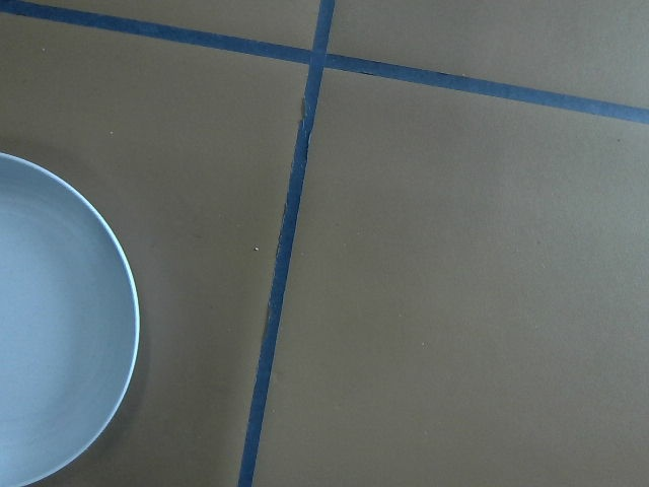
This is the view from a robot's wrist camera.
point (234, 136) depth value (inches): 13.1
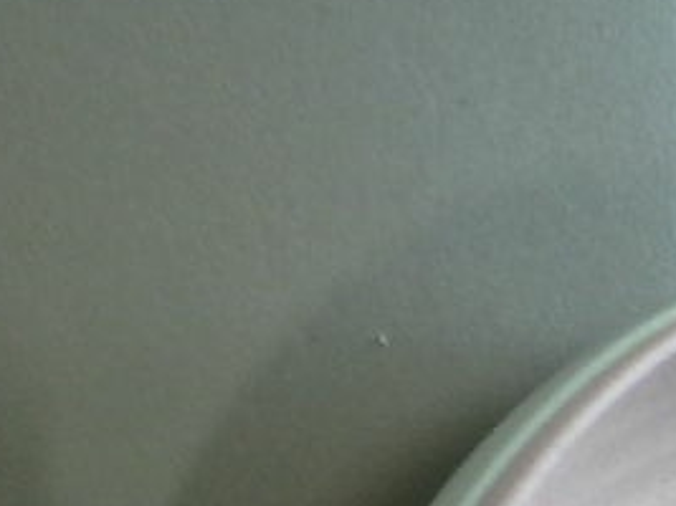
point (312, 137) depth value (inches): 7.4
